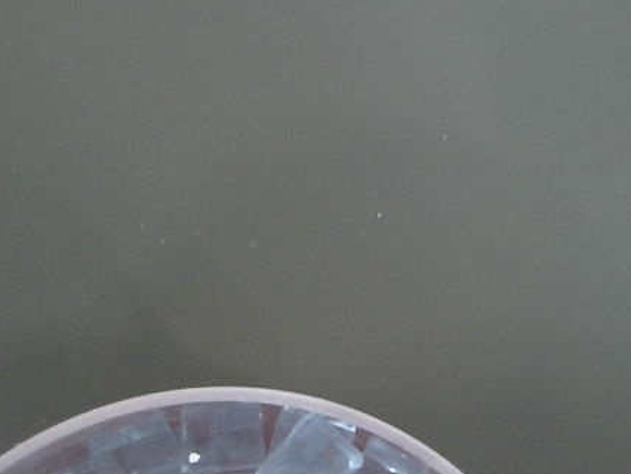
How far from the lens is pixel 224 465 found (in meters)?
0.21

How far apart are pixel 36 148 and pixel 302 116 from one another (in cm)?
10.7

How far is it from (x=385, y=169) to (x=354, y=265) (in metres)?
0.04

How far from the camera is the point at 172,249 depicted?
281 mm

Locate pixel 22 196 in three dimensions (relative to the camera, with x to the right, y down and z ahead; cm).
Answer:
(-11.6, -1.6, 28.3)

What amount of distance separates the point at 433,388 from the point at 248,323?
0.08m

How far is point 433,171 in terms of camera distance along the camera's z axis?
0.917 ft

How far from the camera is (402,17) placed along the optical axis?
0.28 metres

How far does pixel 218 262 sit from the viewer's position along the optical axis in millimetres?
280

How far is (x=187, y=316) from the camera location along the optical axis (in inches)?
11.00

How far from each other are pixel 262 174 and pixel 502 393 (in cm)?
13.1

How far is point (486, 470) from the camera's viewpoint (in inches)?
10.77

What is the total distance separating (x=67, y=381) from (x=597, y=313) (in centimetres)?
21.3

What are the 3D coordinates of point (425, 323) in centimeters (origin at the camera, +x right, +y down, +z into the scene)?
(4.4, 3.5, 27.7)

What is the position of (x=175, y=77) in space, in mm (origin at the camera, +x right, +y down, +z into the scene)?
(-57, -65, 284)

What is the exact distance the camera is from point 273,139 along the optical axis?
0.924 ft

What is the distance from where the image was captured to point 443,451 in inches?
10.79

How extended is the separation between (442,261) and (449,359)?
0.04 m
